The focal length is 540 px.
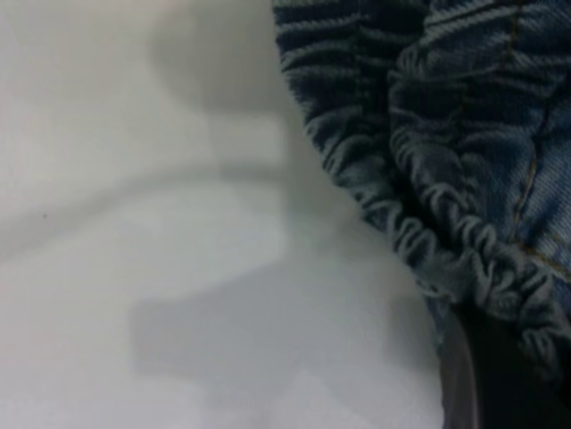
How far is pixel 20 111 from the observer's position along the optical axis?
136 millimetres

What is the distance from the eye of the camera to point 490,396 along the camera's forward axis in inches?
3.48

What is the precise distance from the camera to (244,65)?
13.8 centimetres

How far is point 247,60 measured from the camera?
0.452 ft

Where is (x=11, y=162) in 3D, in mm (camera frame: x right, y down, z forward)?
(-70, -15, 138)

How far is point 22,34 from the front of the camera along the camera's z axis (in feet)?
0.44

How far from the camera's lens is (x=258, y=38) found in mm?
137

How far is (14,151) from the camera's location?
0.14 meters

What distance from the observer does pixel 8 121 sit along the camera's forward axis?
0.14m

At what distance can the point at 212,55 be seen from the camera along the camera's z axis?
0.14m

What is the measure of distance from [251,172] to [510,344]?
2.87 inches

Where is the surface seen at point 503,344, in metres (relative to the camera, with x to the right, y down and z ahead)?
(0.041, 0.024, 0.105)

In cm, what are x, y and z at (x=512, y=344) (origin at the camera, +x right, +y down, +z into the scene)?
(4.3, 2.4, 10.6)
